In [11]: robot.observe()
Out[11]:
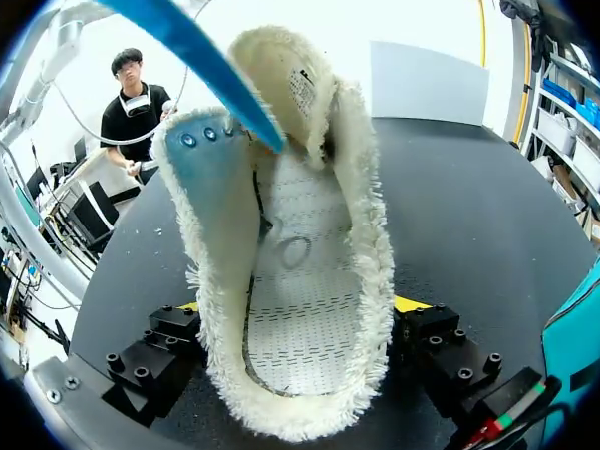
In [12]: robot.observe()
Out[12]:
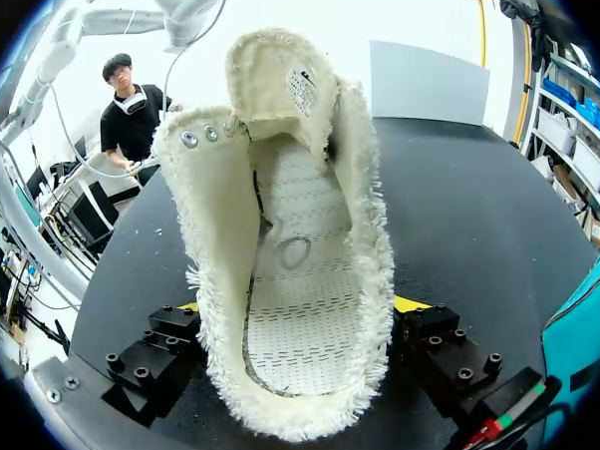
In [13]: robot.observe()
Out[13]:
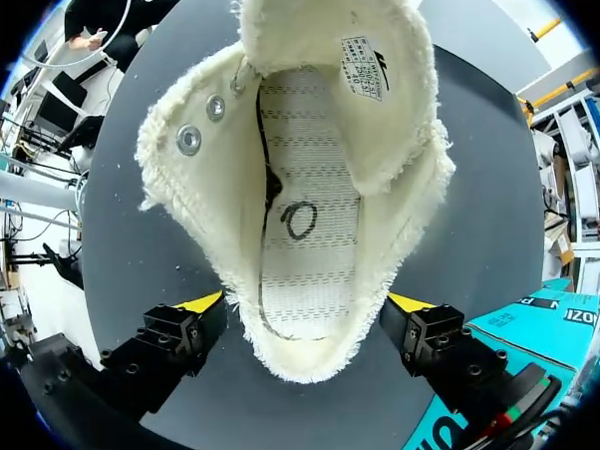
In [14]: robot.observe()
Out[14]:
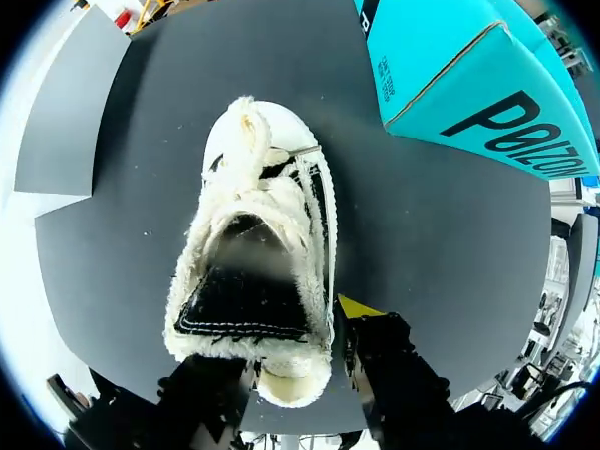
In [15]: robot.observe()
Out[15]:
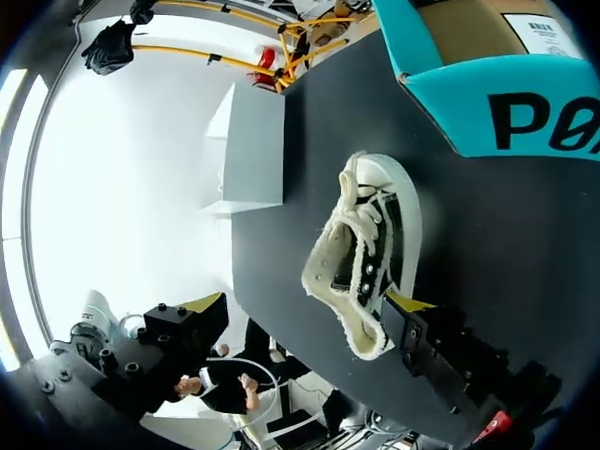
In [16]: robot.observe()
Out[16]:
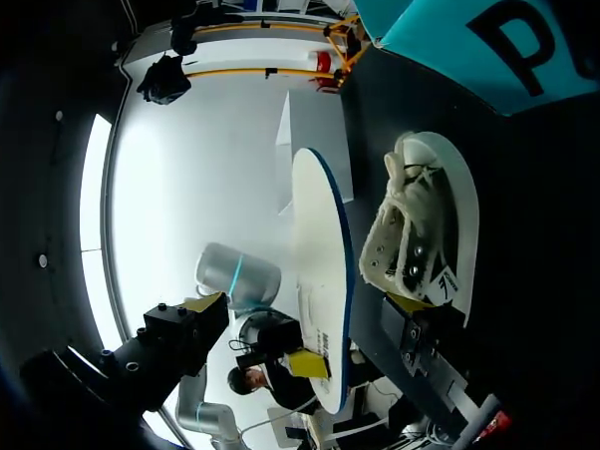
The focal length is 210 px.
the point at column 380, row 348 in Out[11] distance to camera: 0.060 metres
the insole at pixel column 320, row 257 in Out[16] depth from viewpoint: 0.149 metres
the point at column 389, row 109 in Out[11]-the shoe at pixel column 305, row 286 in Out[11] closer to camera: The shoe at pixel column 305, row 286 in Out[11]
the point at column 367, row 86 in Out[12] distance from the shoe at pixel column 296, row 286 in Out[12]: 0.343 metres
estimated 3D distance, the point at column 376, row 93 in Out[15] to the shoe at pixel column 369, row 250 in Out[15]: 0.238 metres
